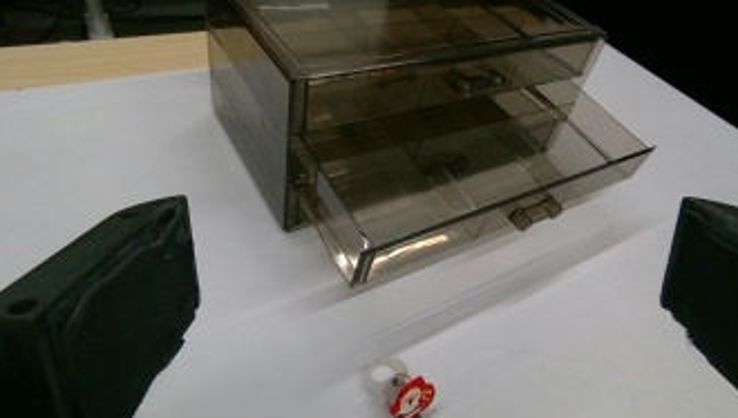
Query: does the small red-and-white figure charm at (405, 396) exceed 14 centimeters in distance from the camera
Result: Yes.
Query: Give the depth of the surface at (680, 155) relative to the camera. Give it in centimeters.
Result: 43 centimeters.
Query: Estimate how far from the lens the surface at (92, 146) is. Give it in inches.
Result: 13 inches.
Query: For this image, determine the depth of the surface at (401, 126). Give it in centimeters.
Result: 29 centimeters.
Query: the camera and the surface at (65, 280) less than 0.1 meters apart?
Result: Yes.
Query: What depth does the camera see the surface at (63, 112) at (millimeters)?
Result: 339 millimeters.
